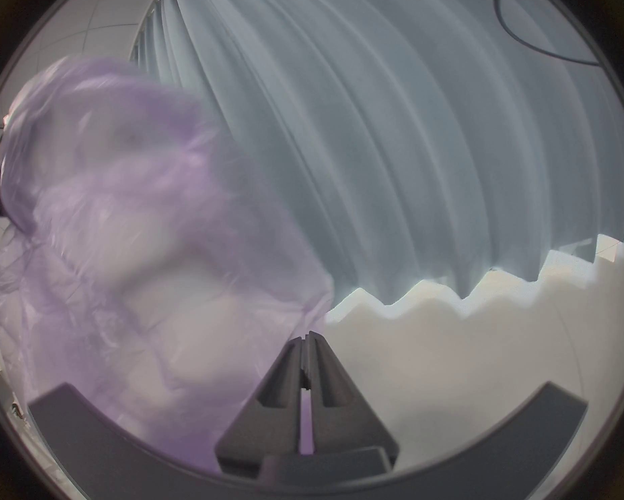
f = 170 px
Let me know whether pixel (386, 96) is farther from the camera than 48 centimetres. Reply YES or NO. NO
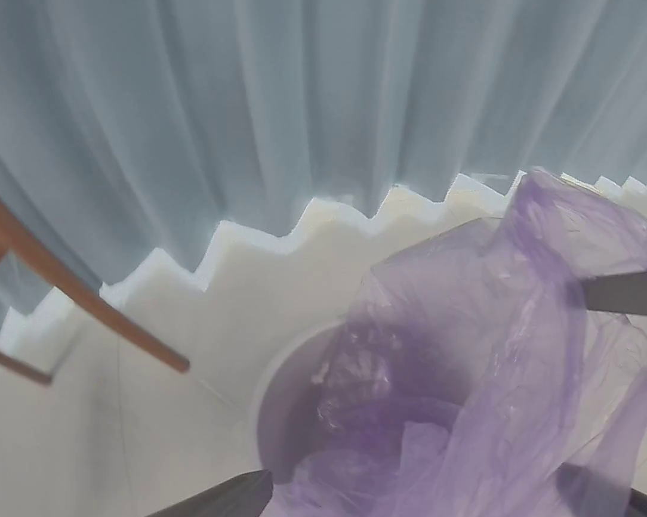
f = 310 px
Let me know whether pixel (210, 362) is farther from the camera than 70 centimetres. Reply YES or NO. NO
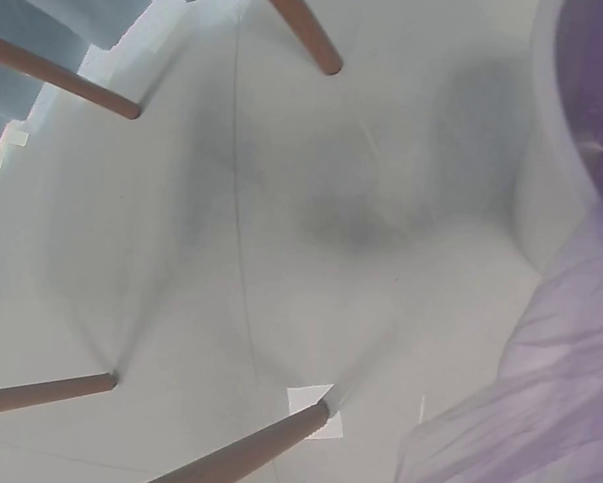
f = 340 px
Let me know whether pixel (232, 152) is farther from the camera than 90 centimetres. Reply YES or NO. NO
